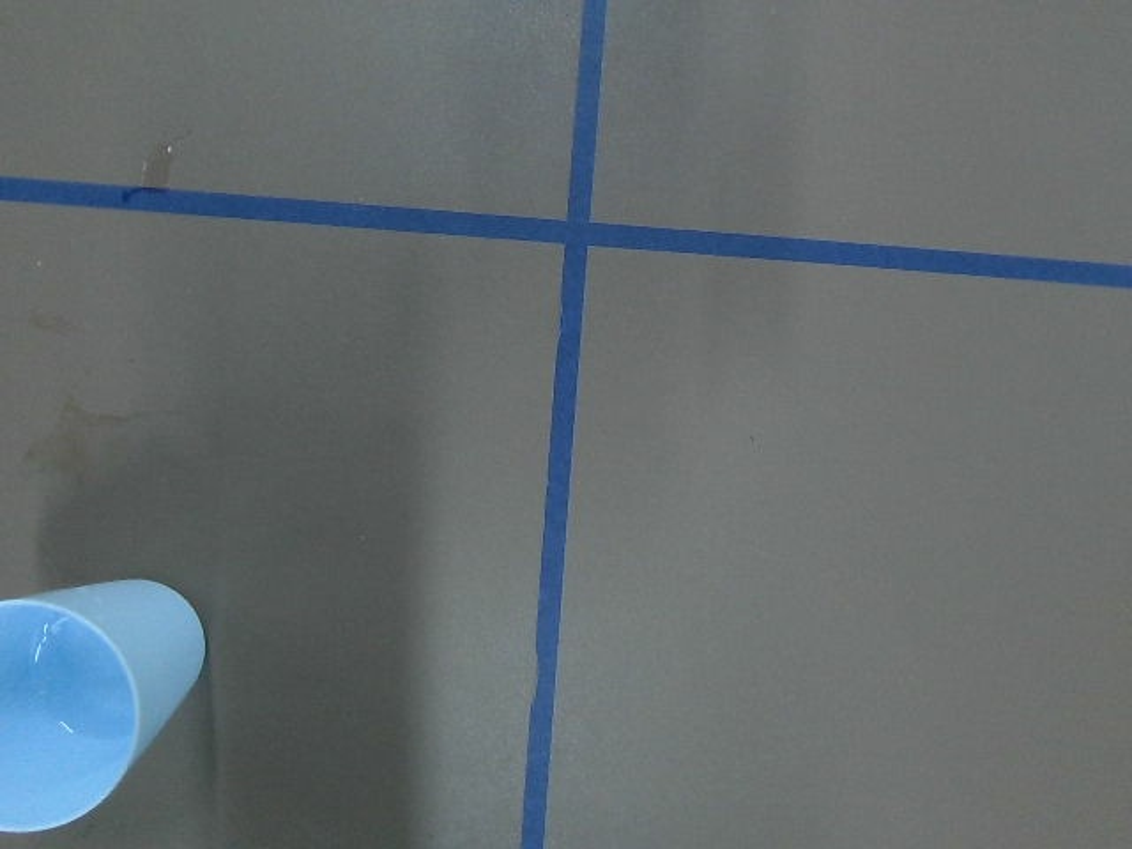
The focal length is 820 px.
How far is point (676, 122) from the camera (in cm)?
36.1
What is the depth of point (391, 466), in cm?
35.7
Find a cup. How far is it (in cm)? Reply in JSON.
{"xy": [80, 726], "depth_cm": 33.3}
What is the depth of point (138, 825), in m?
0.354
